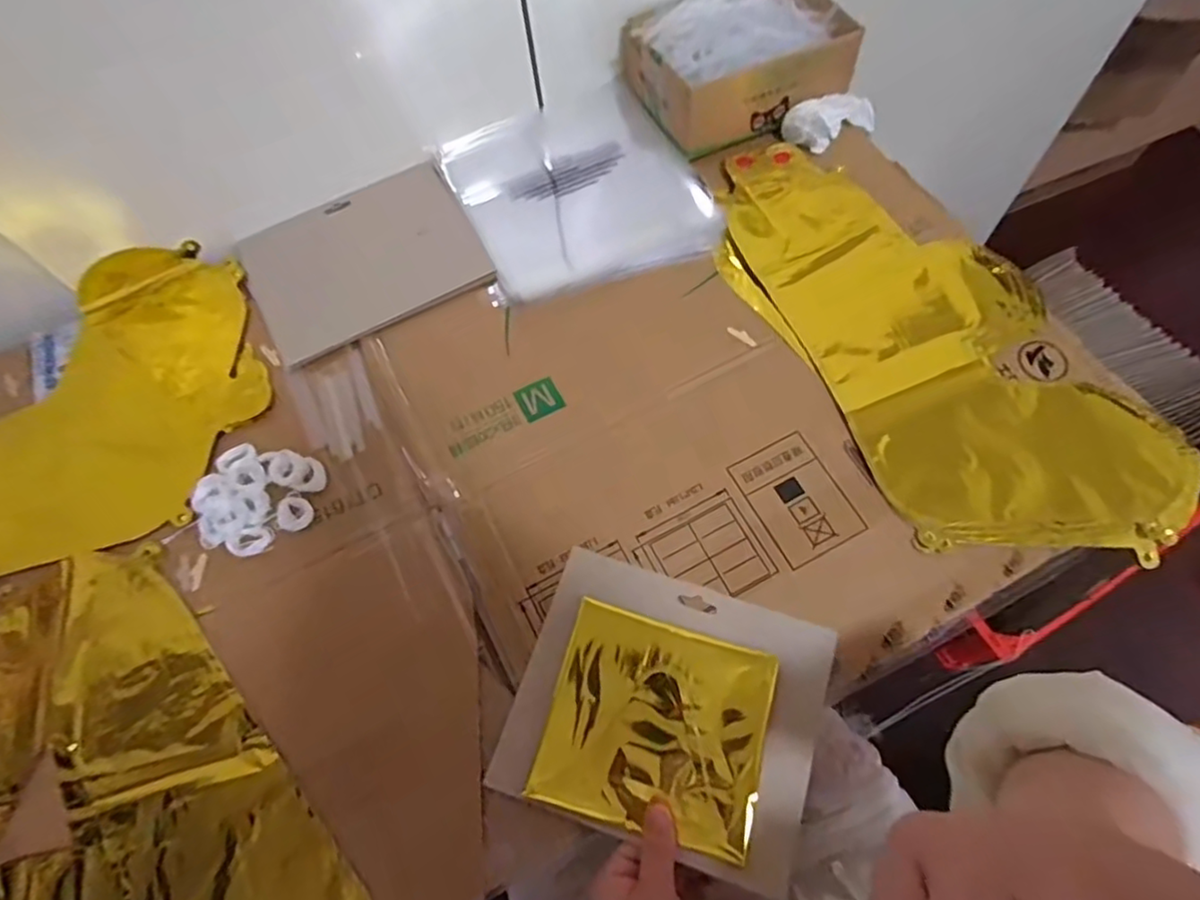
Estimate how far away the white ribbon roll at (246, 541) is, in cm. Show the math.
Edges: (224, 547), (275, 534)
Actual size: about 3.8 cm
Size in the image = sqrt((275 - 224)^2 + (547 - 534)^2) = 53 px
Focal length: about 630 px
Depth = focal length * actual size / size in the image = 630 * 3.8 / 53 = 45.2 cm
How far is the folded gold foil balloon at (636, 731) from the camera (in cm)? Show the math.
Edges: (551, 697), (762, 762)
Actual size: about 14.2 cm
Size in the image = sqrt((762 - 551)^2 + (762 - 697)^2) = 221 px
Depth = focal length * actual size / size in the image = 630 * 14.2 / 221 = 40.5 cm
